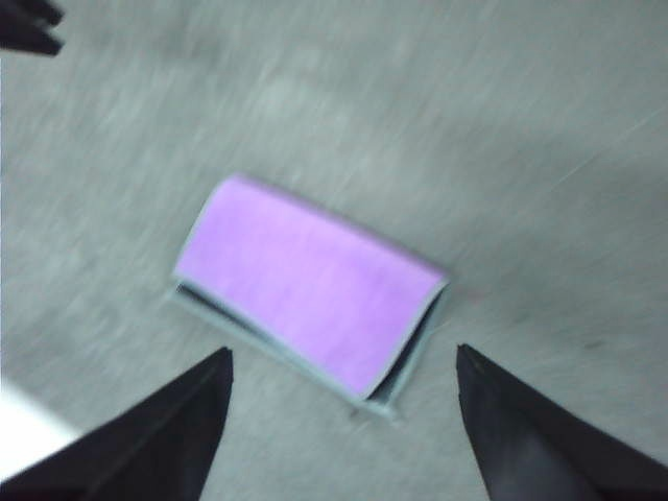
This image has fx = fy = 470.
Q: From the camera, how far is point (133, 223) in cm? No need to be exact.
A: 49 centimetres
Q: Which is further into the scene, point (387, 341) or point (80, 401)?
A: point (80, 401)
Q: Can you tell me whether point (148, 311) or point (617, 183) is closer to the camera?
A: point (617, 183)
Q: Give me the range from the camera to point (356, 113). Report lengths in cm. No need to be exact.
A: 46 centimetres
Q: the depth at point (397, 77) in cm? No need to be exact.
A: 45 centimetres
